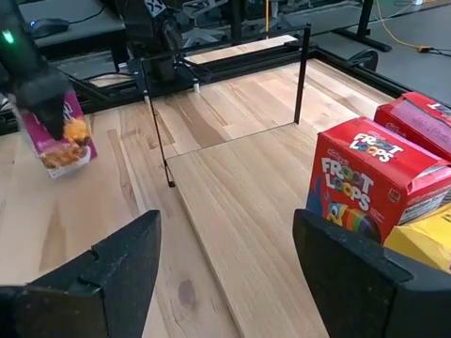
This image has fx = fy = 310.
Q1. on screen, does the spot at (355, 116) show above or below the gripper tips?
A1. above

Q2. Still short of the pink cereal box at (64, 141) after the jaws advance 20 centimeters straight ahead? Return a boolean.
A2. true

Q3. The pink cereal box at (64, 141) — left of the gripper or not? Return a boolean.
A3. true

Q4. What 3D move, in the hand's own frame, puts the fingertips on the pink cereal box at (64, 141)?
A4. left by 20.7 centimeters, down by 5.7 centimeters, forward by 32.2 centimeters

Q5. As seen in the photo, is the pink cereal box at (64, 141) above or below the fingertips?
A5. above

